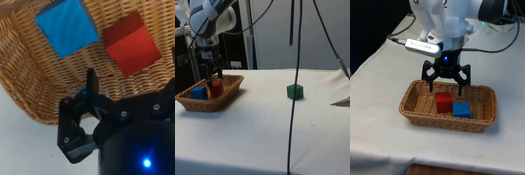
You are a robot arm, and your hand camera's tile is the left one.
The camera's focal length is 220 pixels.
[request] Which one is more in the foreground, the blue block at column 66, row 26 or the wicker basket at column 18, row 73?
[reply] That would be the blue block.
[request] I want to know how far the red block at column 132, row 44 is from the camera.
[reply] Its depth is about 25 cm.
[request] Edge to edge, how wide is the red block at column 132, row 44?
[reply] 5 cm, roughly.
